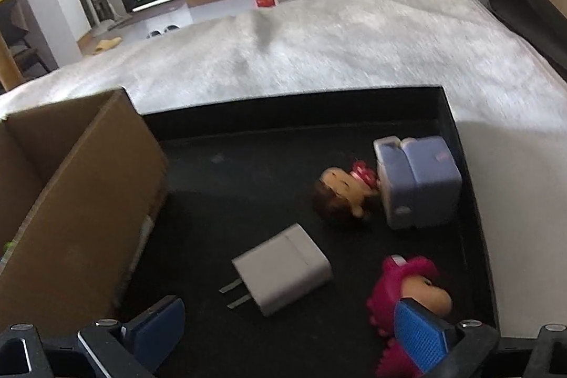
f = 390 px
Which way does the lavender block near <419, 182> have to go in the picture to reach the black tray near <277, 108>? Up or down? Up
Which direction must the lavender block near <419, 182> be moved, horizontally, to be centred in the photograph? Left
Would carrying the black tray near <277, 108> to the lavender block near <419, 182> move it farther from the camera or closer to the camera? Closer
In comparison to the black tray near <277, 108>, how is the white plug adapter placed relative to the camera: farther or closer? Closer
When the brown-haired doll is moved to the black tray near <277, 108>, is the motion up or down in the image? Up
Compared with the black tray near <277, 108>, which side is the lavender block near <419, 182> on in the image, left or right? Right
